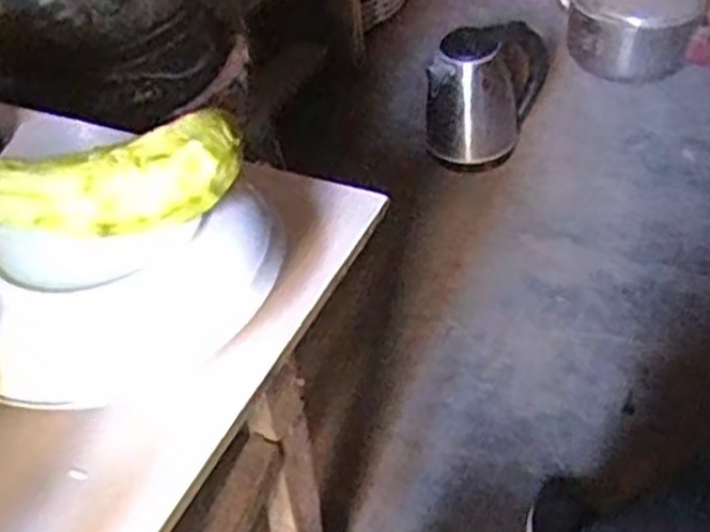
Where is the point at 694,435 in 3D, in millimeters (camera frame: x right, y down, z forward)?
(423, 211, 1008)

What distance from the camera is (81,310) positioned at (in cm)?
44.7

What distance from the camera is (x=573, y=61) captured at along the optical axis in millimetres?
1562

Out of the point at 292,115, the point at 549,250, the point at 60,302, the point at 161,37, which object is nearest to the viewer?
the point at 60,302

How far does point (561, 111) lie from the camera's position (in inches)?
57.33

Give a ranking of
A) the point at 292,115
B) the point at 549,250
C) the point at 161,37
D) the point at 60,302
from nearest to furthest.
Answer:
the point at 60,302 → the point at 161,37 → the point at 549,250 → the point at 292,115

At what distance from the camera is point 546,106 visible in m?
1.456

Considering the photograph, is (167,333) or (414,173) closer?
(167,333)

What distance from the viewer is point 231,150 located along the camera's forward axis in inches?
17.73

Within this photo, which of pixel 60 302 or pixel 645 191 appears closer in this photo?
pixel 60 302

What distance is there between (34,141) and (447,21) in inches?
44.40

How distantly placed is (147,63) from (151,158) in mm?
429

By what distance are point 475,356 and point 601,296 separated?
214 mm

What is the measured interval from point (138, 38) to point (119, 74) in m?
0.039

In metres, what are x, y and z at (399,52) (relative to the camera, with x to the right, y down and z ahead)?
(0.088, -0.420, 1.623)

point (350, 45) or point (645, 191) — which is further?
point (350, 45)

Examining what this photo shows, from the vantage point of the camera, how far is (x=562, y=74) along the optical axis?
1.550 meters

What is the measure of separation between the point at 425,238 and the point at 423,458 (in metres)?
0.392

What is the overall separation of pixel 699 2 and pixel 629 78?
0.627 ft

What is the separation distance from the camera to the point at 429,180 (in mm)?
1420

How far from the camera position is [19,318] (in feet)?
1.443

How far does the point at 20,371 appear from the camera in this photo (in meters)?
0.435

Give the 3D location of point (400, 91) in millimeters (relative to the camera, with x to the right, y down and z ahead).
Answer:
(89, -340, 1603)
